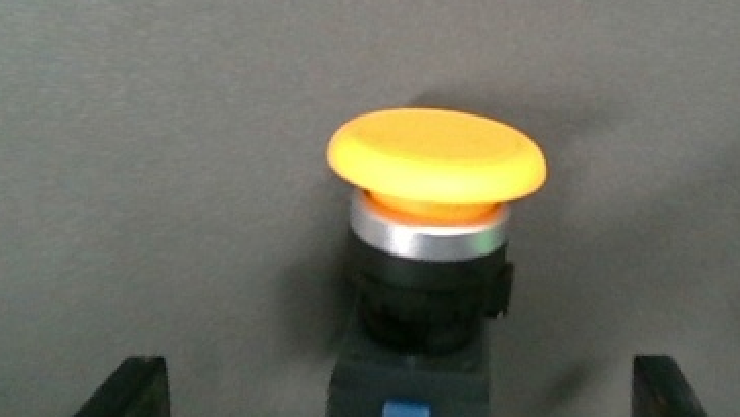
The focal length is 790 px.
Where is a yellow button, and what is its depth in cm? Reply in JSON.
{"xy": [434, 164], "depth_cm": 13.6}
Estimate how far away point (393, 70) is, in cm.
16.8
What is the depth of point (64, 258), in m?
0.177
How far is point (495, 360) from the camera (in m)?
0.178
